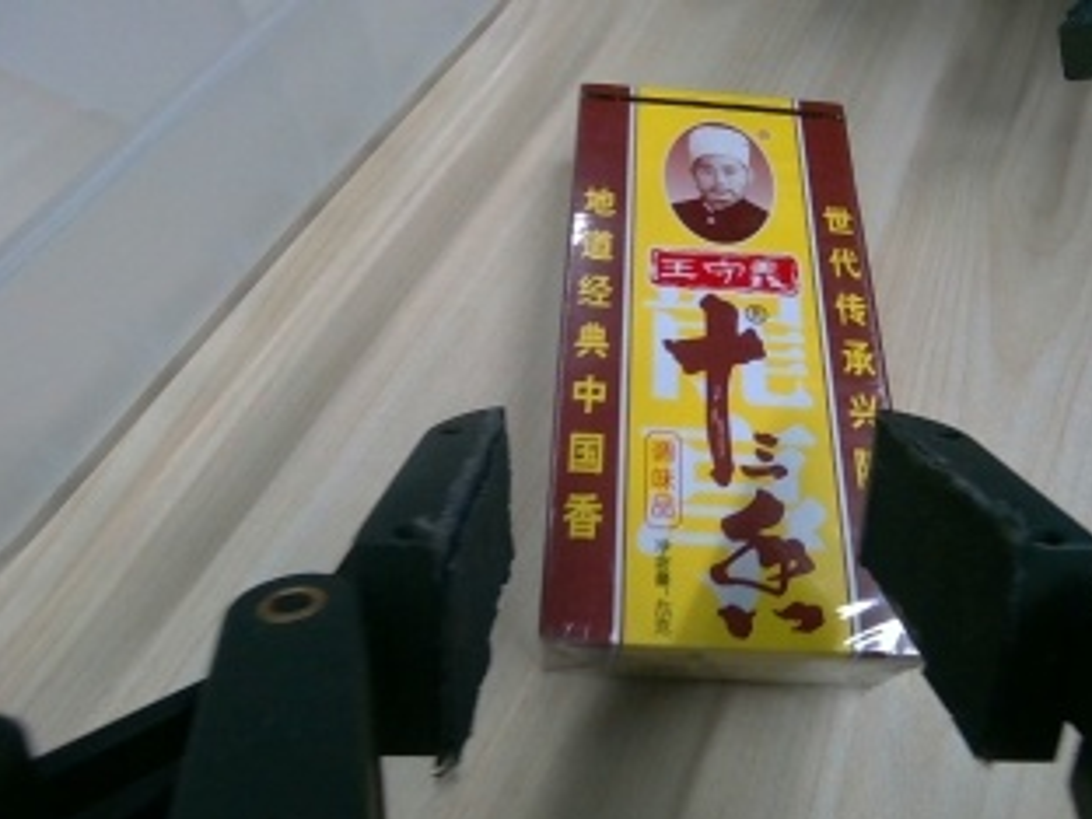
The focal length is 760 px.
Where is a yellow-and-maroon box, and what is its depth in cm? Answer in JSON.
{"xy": [722, 393], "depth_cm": 13.0}
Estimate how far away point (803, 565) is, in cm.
11.7
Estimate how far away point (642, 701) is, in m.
0.130
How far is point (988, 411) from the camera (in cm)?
16.2
